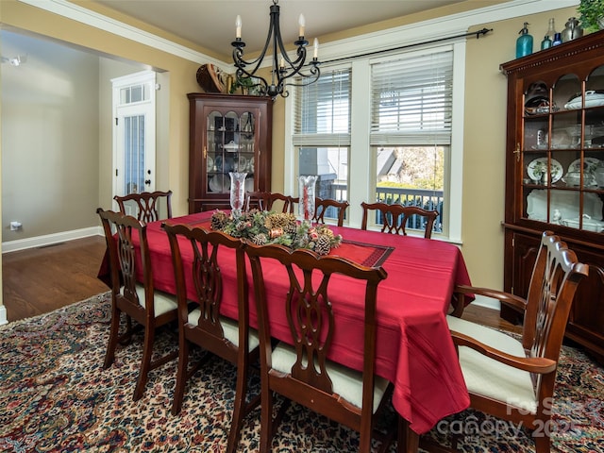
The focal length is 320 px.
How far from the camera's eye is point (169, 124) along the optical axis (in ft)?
12.6

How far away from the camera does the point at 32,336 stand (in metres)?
2.43

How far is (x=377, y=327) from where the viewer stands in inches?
44.6

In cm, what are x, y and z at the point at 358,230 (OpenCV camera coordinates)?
(40, 3, 232)

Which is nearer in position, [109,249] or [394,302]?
[394,302]

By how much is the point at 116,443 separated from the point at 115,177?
15.6ft

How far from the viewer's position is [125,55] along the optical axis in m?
3.31

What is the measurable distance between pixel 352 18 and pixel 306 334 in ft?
10.6

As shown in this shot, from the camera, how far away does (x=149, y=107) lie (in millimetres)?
4645

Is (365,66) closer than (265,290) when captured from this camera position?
No

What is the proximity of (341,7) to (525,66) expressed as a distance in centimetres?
165

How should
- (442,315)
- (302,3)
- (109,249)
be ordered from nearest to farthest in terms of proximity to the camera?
1. (442,315)
2. (109,249)
3. (302,3)

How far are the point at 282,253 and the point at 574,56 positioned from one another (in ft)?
8.19

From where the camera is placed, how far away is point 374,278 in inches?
38.5

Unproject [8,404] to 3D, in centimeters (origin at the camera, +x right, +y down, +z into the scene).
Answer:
(-158, 96, 175)

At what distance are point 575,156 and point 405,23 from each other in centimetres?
195

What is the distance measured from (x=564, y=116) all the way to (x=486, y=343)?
1954mm

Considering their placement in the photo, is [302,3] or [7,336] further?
[302,3]

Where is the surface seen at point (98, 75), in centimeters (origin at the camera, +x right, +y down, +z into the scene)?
(-341, -254, 542)

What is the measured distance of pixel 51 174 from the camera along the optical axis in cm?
498

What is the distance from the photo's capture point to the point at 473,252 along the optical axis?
304 centimetres

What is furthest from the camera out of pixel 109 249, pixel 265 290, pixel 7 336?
pixel 7 336

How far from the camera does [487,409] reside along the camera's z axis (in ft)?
3.87
